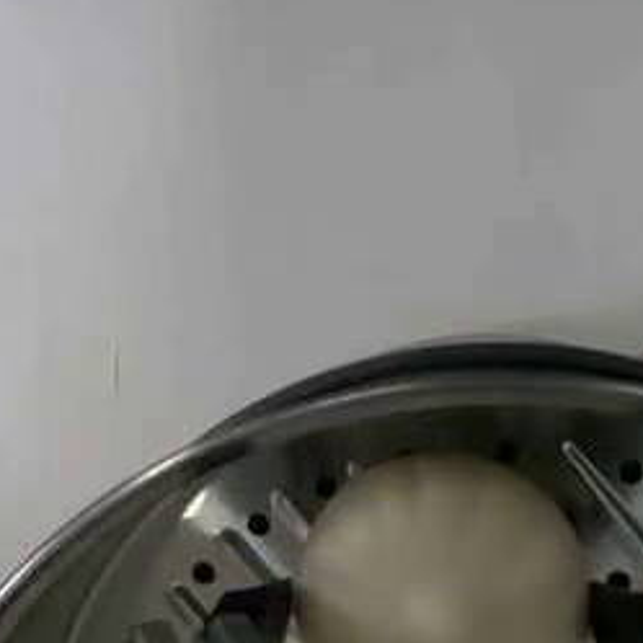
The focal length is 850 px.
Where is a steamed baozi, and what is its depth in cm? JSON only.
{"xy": [437, 561], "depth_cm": 22.9}
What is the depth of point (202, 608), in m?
0.25
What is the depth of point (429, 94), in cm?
37.1
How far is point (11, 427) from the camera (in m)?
0.41
